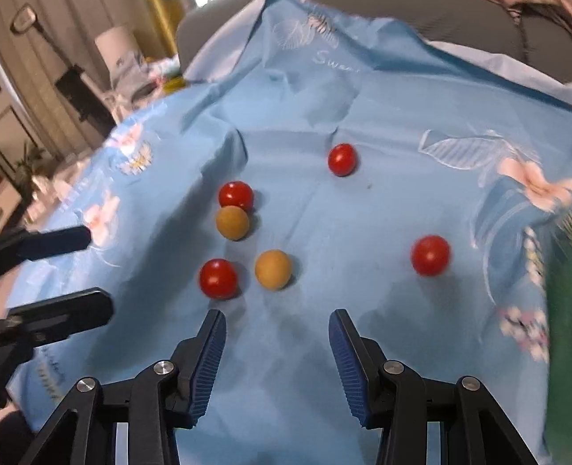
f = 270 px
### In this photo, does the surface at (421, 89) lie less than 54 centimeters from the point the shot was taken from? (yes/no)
yes

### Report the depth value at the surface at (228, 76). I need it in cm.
The camera is 42.9 centimeters from the surface at (228, 76).

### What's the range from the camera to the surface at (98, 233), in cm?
The camera is 26.6 centimeters from the surface at (98, 233).

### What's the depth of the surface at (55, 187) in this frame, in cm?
53.0 centimeters from the camera.

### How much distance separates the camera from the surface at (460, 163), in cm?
Looks like 20.7 centimeters.

